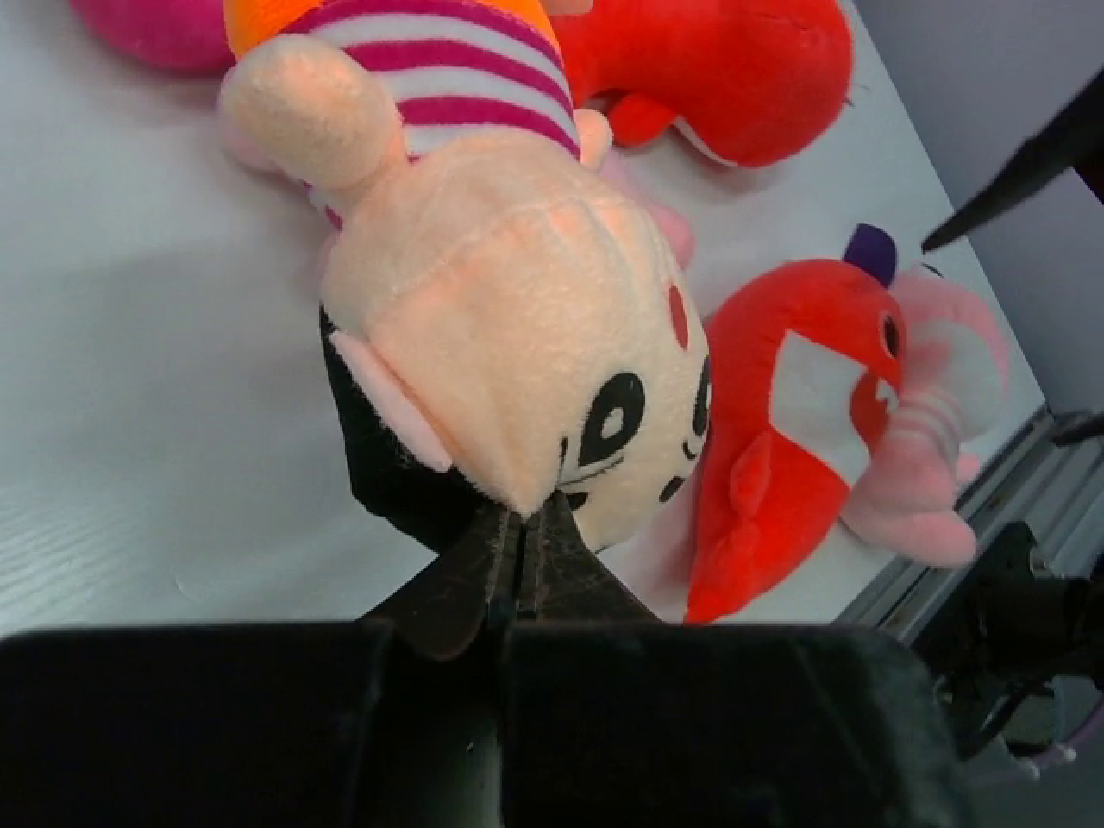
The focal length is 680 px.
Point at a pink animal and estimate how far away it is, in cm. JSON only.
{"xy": [899, 508], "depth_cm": 37.3}
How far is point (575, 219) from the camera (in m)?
0.129
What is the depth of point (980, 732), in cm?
44.3
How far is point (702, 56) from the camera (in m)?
0.363
